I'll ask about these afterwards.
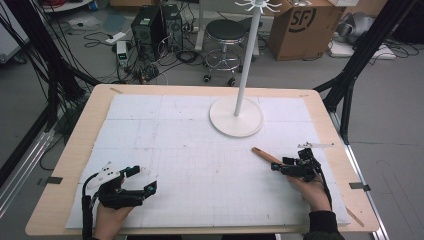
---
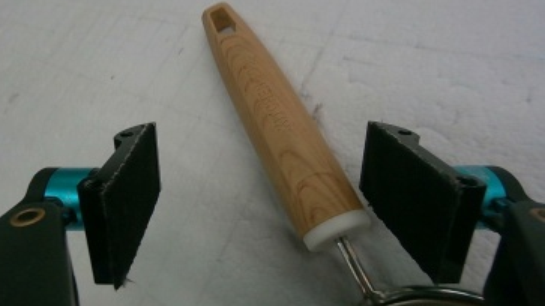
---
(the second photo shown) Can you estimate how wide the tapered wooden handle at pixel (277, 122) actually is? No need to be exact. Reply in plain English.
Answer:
About 0.02 m, judging by the image.
